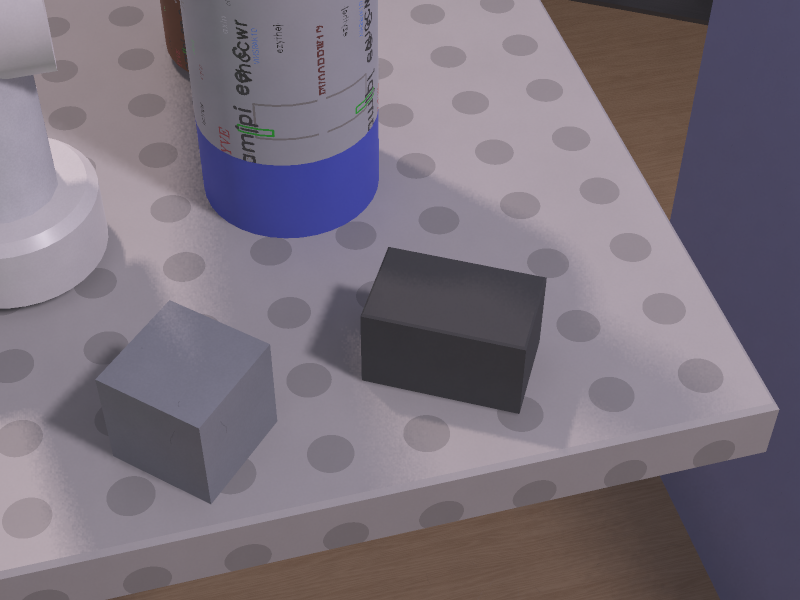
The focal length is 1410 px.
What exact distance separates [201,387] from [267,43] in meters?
0.131

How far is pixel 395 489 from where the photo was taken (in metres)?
0.499

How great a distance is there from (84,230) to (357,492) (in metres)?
0.154

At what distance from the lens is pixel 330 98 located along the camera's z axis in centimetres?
54.0

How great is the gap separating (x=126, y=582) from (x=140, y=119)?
9.16 inches

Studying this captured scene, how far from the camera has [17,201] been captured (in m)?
0.536

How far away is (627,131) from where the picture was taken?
207.4cm

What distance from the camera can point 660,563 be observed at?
156.0cm

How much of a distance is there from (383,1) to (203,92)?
0.183 metres

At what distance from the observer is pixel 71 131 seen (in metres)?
0.633

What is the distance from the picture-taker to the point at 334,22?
51.6 centimetres

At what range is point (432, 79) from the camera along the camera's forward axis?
2.165 feet

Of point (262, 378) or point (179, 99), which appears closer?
point (262, 378)

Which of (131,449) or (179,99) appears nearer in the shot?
(131,449)

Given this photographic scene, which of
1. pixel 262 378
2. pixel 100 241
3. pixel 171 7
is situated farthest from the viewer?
pixel 171 7

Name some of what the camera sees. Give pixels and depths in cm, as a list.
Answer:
- cube (189, 400): 47.0 cm

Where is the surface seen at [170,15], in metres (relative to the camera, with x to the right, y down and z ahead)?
(-0.104, -0.129, 0.638)

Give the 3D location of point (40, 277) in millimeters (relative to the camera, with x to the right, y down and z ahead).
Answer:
(-139, -9, 546)
